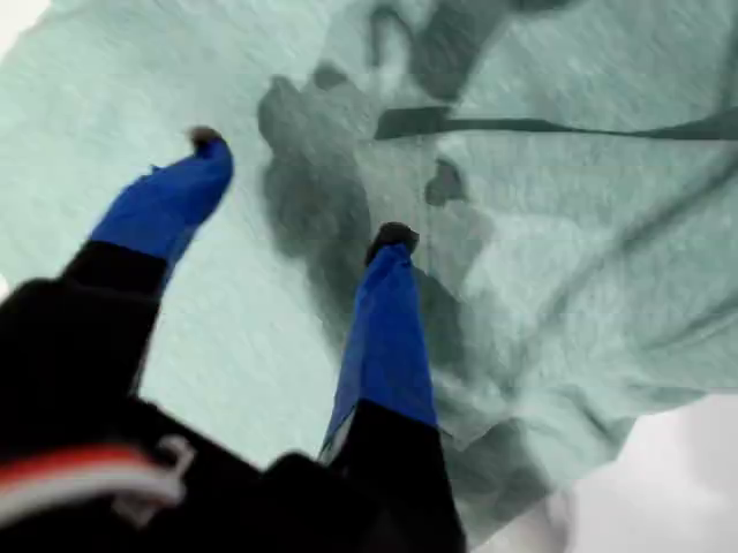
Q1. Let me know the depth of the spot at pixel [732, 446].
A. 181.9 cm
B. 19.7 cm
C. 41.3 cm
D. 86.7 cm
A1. B

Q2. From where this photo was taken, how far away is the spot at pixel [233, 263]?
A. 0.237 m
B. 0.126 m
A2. A

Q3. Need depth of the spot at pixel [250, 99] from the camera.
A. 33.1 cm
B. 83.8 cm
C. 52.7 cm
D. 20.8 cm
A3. D

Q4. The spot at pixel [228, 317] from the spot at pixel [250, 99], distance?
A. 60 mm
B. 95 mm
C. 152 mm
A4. B

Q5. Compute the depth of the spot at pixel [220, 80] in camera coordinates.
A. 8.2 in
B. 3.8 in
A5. A

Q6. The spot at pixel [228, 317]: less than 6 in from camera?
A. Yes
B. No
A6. B

